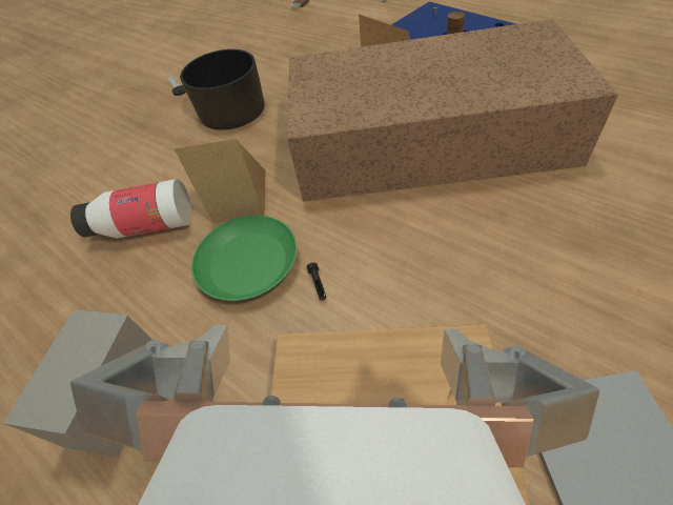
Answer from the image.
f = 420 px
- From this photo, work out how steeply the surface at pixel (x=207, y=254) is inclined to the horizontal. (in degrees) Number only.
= 42
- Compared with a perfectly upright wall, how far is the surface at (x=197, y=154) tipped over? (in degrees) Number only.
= 0
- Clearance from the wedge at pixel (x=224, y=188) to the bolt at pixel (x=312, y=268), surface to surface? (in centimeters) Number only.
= 7.9
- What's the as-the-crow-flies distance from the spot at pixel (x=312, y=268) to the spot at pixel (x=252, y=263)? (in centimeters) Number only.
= 5.4
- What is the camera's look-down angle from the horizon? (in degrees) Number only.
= 51
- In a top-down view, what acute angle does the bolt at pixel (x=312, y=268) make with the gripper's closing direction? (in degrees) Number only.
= 72
